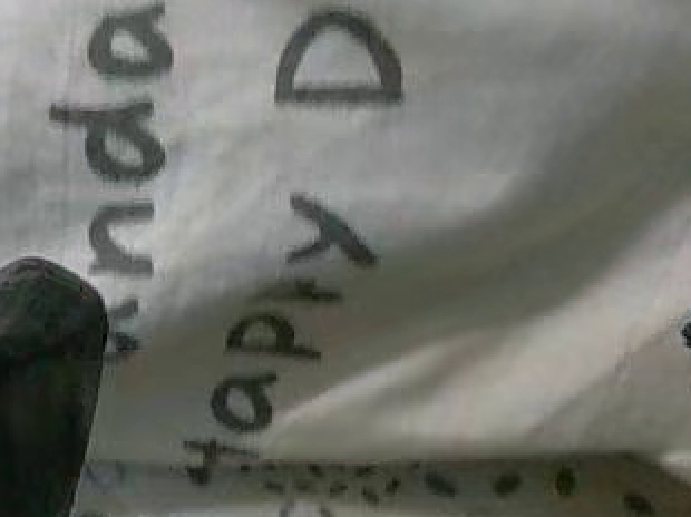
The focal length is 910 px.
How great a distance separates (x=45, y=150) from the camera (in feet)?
0.563

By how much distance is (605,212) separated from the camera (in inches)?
7.18

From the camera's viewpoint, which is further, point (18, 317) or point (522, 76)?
point (522, 76)

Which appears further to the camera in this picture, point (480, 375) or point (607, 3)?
point (480, 375)

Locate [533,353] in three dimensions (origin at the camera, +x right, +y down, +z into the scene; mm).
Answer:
(41, 21, 197)

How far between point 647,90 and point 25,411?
0.438 feet

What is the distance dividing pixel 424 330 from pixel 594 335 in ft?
0.118

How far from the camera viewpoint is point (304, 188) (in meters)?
0.172

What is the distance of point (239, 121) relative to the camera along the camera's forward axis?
0.169m

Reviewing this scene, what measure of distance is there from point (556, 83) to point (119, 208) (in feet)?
0.279

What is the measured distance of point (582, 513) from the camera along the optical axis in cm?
25.1

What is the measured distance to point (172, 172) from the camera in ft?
0.563

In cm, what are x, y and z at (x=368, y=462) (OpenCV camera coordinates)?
(0.5, 4.8, 21.3)

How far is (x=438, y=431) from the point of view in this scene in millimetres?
205

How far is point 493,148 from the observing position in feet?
0.561

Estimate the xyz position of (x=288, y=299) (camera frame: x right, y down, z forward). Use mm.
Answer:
(-12, 9, 186)

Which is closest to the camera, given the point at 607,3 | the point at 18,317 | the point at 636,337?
the point at 18,317

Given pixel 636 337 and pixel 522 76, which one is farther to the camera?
pixel 636 337

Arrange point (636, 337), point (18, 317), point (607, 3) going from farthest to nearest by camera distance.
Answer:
point (636, 337) > point (607, 3) > point (18, 317)

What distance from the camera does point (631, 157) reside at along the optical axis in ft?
0.579

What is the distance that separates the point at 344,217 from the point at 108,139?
47mm

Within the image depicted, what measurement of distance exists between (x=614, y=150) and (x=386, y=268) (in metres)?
0.049

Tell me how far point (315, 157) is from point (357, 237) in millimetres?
18
